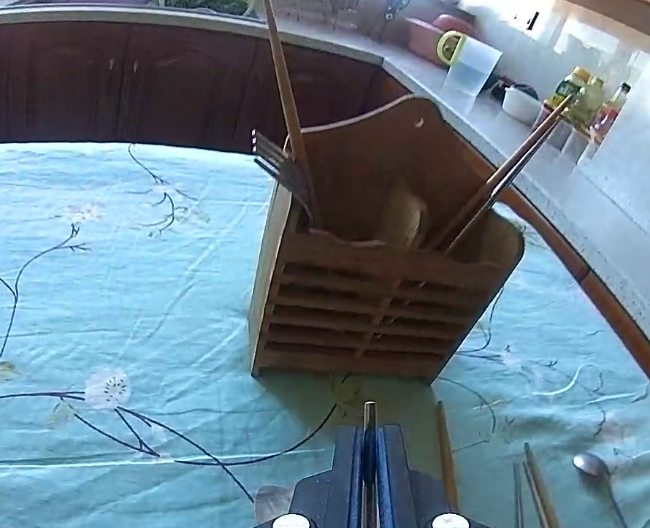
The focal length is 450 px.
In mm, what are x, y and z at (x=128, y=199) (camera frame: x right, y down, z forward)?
(-201, -70, 433)

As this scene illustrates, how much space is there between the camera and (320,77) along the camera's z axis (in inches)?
51.91

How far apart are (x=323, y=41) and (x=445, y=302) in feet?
3.869

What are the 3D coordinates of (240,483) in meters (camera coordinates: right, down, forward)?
(-0.053, 0.130, 0.249)

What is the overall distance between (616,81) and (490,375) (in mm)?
1256

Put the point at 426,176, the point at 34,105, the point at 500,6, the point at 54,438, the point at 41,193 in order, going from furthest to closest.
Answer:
the point at 500,6, the point at 34,105, the point at 41,193, the point at 426,176, the point at 54,438

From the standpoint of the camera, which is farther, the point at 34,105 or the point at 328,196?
the point at 34,105

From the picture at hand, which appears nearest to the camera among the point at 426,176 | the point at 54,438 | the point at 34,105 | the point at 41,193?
the point at 54,438

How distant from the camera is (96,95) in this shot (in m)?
1.161

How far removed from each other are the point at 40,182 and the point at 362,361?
384mm

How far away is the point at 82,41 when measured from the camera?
104.7cm

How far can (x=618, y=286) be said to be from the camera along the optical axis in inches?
21.82

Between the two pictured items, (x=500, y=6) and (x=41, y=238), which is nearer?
(x=41, y=238)

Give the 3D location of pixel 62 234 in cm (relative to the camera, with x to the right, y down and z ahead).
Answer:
(-24.1, -3.4, 36.9)

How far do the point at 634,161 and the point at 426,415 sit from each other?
0.938 metres

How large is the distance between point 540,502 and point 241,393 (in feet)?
0.800

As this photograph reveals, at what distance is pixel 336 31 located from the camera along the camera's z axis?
1.508 metres

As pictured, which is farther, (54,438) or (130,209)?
(130,209)

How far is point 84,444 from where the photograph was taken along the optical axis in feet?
0.773

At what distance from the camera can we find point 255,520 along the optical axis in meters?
0.232

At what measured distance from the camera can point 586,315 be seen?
0.528 meters

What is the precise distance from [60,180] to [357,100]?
111.8cm

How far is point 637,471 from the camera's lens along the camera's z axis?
0.339 m
